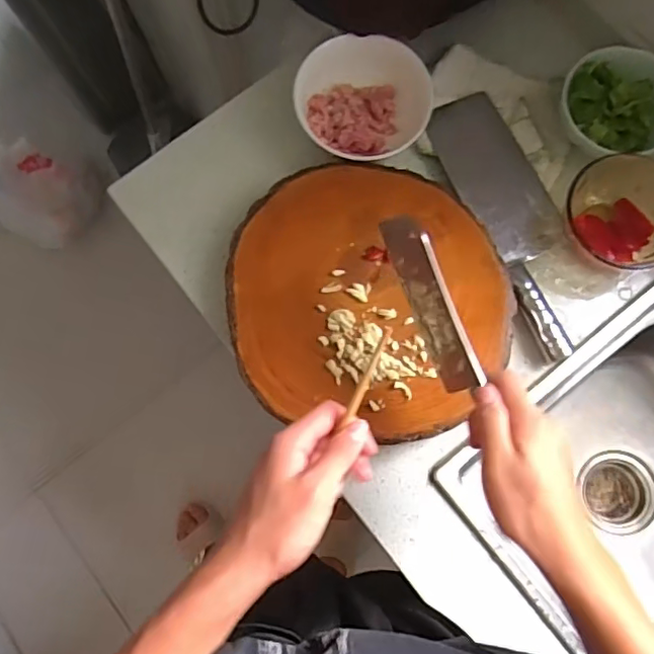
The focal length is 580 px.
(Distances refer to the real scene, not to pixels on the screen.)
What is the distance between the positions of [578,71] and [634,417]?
1.504 feet

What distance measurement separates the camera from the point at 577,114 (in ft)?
2.083

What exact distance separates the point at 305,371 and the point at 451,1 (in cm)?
41.6

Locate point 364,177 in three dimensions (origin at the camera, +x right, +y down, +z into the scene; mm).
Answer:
(40, -158, 614)

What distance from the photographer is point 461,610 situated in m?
0.587

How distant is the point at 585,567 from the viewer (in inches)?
15.06

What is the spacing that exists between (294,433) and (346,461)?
42 millimetres

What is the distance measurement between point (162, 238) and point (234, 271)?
0.117m

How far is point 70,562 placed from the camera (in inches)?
60.56

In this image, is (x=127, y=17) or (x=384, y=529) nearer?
(x=384, y=529)

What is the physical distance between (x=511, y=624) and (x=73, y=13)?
126.1cm

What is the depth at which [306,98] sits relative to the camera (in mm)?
666

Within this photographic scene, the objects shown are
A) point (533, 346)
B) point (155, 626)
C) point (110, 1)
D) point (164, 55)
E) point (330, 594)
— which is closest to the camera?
point (155, 626)

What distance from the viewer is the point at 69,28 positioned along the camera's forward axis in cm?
119.5

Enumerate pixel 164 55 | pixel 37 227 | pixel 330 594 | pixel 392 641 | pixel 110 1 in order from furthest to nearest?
1. pixel 37 227
2. pixel 164 55
3. pixel 110 1
4. pixel 330 594
5. pixel 392 641

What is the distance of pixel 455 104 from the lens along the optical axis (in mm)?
678

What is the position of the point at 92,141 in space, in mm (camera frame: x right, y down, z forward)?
(-619, -490, 1530)

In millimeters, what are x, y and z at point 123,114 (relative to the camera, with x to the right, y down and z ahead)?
(-513, -533, 1456)

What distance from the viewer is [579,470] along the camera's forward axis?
80.6 centimetres

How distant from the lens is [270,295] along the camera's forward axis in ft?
1.967

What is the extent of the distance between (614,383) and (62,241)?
1253 millimetres

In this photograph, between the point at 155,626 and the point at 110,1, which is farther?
the point at 110,1

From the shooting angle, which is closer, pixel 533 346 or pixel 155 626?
pixel 155 626
